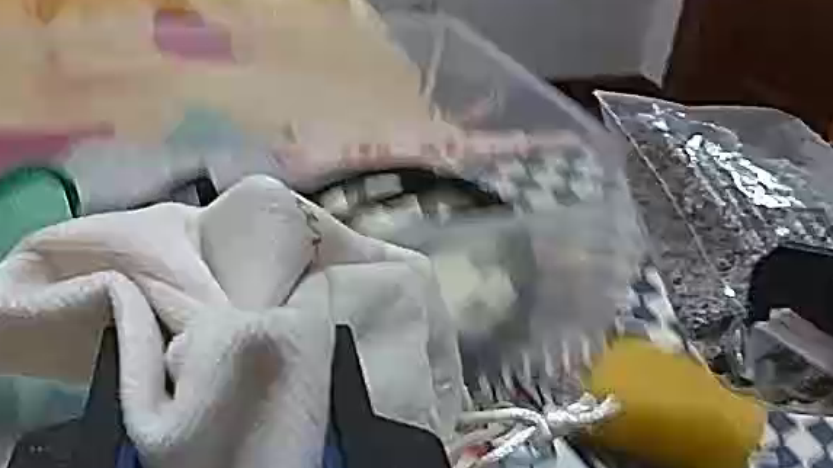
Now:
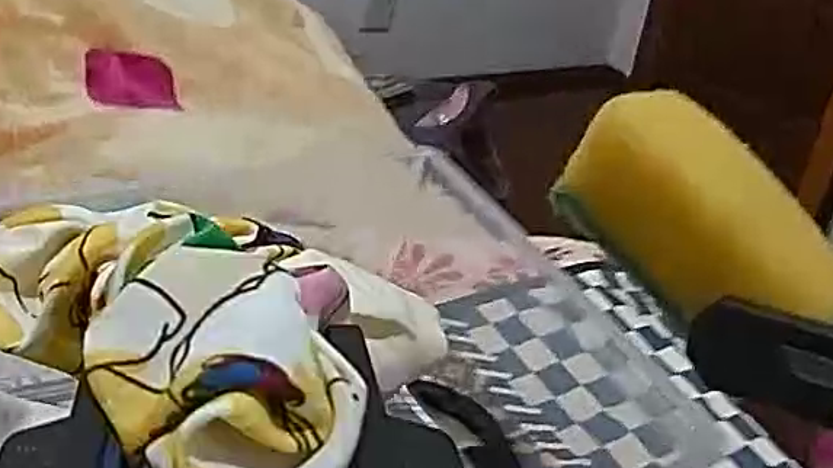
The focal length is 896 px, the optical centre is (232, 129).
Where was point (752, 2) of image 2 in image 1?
[777, 9]
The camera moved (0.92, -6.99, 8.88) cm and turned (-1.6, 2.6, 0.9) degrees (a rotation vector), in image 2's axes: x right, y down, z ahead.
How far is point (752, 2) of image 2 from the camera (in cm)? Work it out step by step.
In image 1: (777, 9)
Lens distortion: too large to triangulate
Estimated depth ≈ 194.6 cm
